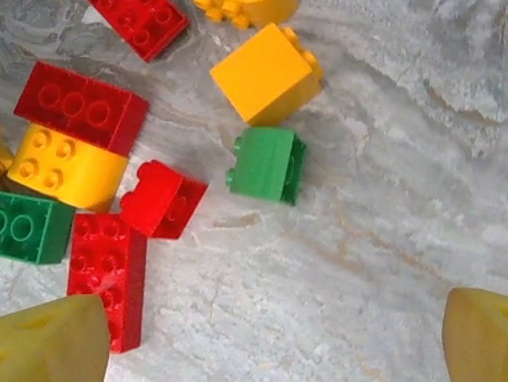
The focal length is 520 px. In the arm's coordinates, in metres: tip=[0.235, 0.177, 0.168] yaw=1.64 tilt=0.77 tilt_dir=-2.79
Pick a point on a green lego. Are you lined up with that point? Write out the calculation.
Green lego: at (270, 153)
Spot straight below the gripper: (361, 292)
Error right in the image ≈ -0.033 m
Error up in the image ≈ 0.060 m
Image right, in the arm's axes = (cos(yaw), sin(yaw)) = (cos(1.64), sin(1.64)) = (-0.069, 0.998)
Image up, in the arm's axes = (-sin(yaw), cos(yaw)) = (-0.998, -0.069)
Move = error right × image right + error up × image up = -0.033 × (-0.069, 0.998) + 0.060 × (-0.998, -0.069) = (-0.058, -0.037) m
Target = tip + move = (0.235, 0.177) + (-0.058, -0.037) = (0.177, 0.140) m
Distance to move = √((-0.058)² + (-0.037)²) = 0.069 m
Lined up (within 0.02 m)? 0.069 ≥ 0.02, so no
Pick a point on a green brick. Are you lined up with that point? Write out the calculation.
Green brick: at (4, 224)
Spot straight below the gripper: (361, 292)
Error right in the image ≈ -0.179 m
Error up in the image ≈ 0.035 m
Image right, in the arm's axes = (cos(yaw), sin(yaw)) = (cos(1.64), sin(1.64)) = (-0.069, 0.998)
Image up, in the arm's axes = (-sin(yaw), cos(yaw)) = (-0.998, -0.069)
Move = error right × image right + error up × image up = -0.179 × (-0.069, 0.998) + 0.035 × (-0.998, -0.069) = (-0.023, -0.181) m
Target = tip + move = (0.235, 0.177) + (-0.023, -0.181) = (0.212, -0.004) m
Distance to move = √((-0.023)² + (-0.181)²) = 0.182 m
Lined up (within 0.02 m)? 0.182 ≥ 0.02, so no
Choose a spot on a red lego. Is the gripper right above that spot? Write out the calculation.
Red lego: at (104, 115)
Spot straight below the gripper: (361, 292)
Error right in the image ≈ -0.122 m
Error up in the image ≈ 0.088 m
Image right, in the arm's axes = (cos(yaw), sin(yaw)) = (cos(1.64), sin(1.64)) = (-0.069, 0.998)
Image up, in the arm's axes = (-sin(yaw), cos(yaw)) = (-0.998, -0.069)
Move = error right × image right + error up × image up = -0.122 × (-0.069, 0.998) + 0.088 × (-0.998, -0.069) = (-0.079, -0.128) m
Target = tip + move = (0.235, 0.177) + (-0.079, -0.128) = (0.156, 0.049) m
Distance to move = √((-0.079)² + (-0.128)²) = 0.150 m
Lined up (within 0.02 m)? 0.150 ≥ 0.02, so no
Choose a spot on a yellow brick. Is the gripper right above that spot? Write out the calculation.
Yellow brick: at (270, 75)
Spot straight below the gripper: (361, 292)
Error right in the image ≈ -0.031 m
Error up in the image ≈ 0.095 m
Image right, in the arm's axes = (cos(yaw), sin(yaw)) = (cos(1.64), sin(1.64)) = (-0.069, 0.998)
Image up, in the arm's axes = (-sin(yaw), cos(yaw)) = (-0.998, -0.069)
Move = error right × image right + error up × image up = -0.031 × (-0.069, 0.998) + 0.095 × (-0.998, -0.069) = (-0.093, -0.037) m
Target = tip + move = (0.235, 0.177) + (-0.093, -0.037) = (0.142, 0.140) m
Distance to move = √((-0.093)² + (-0.037)²) = 0.100 m
Lined up (within 0.02 m)? 0.100 ≥ 0.02, so no
